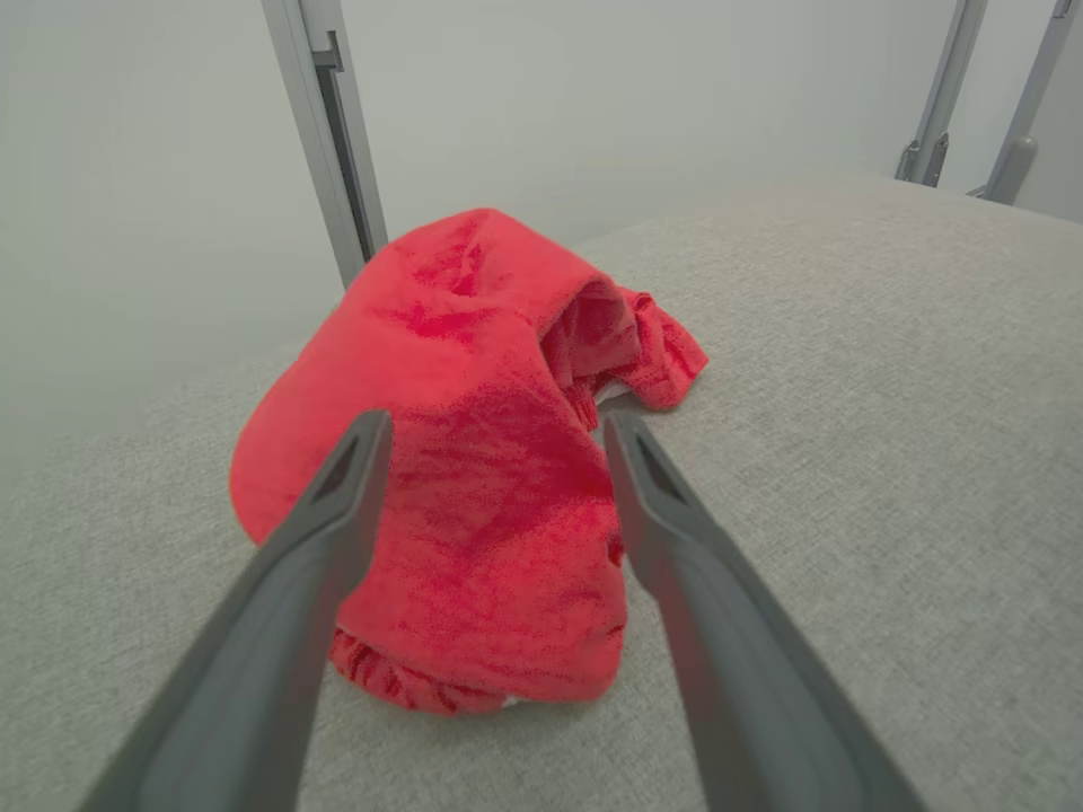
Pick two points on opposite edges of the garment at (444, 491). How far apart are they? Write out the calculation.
True span ≈ 12.9 cm
Edge pixels: (385, 698), (522, 226)
Span in the image = √((522 - 385)² + (698 - 226)²) = 491 px
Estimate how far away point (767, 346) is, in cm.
26.9
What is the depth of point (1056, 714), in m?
0.139
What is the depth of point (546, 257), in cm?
14.9
